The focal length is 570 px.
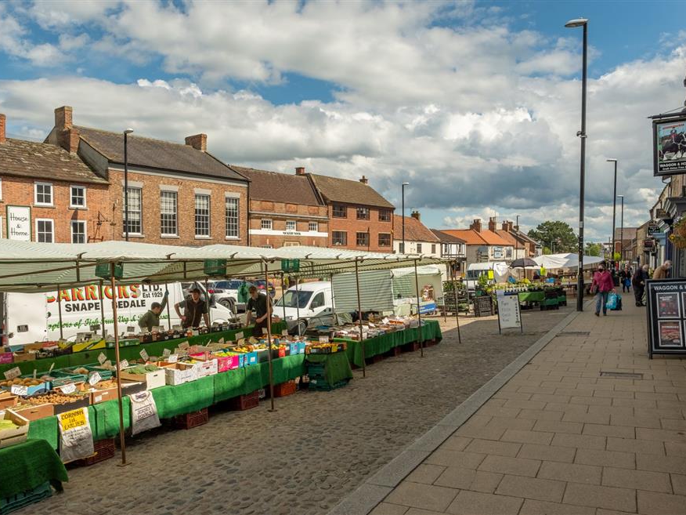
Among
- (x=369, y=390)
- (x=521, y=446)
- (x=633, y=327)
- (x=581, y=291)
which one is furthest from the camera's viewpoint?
(x=581, y=291)

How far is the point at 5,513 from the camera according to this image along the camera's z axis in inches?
204

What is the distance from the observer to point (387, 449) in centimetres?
680

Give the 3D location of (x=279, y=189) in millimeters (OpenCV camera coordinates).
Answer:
(-5787, -6239, 52353)

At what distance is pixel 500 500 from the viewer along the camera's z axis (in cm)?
502

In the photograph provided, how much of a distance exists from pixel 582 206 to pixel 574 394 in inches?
694

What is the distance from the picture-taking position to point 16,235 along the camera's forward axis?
31.5m

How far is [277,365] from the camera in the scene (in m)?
9.77

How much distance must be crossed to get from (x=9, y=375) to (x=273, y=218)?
134 feet

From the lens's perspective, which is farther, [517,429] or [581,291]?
[581,291]

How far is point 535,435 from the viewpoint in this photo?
686 centimetres

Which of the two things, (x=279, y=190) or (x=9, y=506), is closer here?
(x=9, y=506)

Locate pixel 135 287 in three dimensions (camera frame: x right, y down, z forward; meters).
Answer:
(-5.95, 0.85, 16.31)

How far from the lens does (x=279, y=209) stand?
161ft

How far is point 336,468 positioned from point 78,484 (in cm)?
273

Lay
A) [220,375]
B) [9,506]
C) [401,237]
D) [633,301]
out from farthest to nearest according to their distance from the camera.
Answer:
[401,237] > [633,301] > [220,375] > [9,506]

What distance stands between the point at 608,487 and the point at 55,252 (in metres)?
6.39

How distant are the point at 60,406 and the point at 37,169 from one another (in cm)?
3055

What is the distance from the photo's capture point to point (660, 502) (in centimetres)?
488

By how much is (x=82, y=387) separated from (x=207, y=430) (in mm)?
1760

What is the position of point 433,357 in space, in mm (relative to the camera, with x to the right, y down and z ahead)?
(2182, 2423, 13903)

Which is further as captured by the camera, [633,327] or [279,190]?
[279,190]

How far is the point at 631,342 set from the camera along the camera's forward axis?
1473 centimetres
